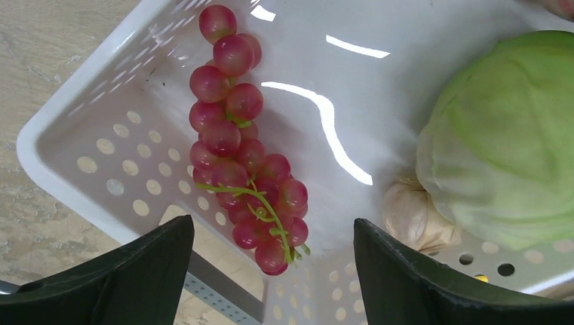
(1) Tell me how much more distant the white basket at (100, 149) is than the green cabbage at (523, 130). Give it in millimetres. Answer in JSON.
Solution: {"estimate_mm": 27}
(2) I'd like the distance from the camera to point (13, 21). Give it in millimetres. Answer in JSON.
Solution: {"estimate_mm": 174}
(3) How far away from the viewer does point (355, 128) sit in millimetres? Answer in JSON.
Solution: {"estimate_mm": 205}
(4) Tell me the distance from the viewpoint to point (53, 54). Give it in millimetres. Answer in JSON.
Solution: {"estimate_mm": 183}
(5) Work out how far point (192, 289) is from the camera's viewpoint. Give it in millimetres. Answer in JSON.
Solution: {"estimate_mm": 162}
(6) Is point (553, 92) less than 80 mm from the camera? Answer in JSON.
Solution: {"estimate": false}
